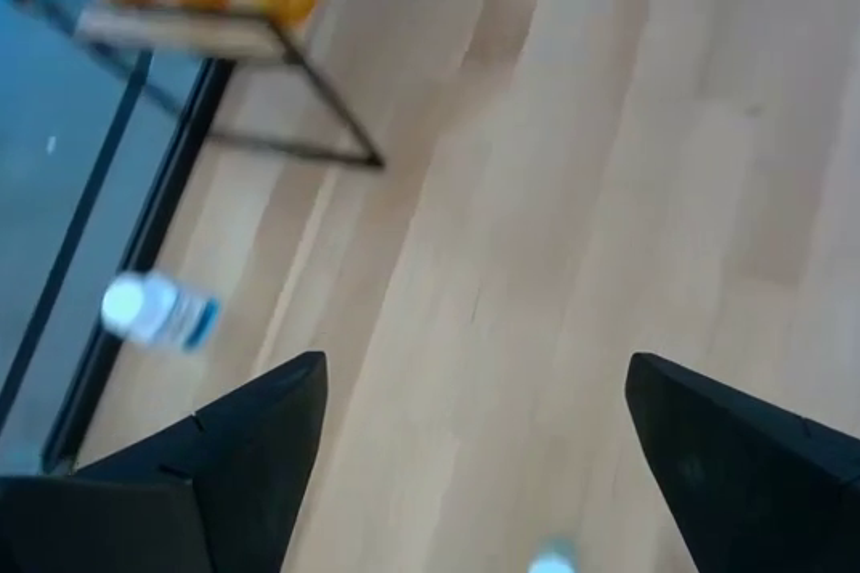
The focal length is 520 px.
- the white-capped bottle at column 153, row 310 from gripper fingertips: 36.6 centimeters
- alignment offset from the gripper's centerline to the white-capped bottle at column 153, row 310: left: 22.4 centimeters, then down: 9.3 centimeters
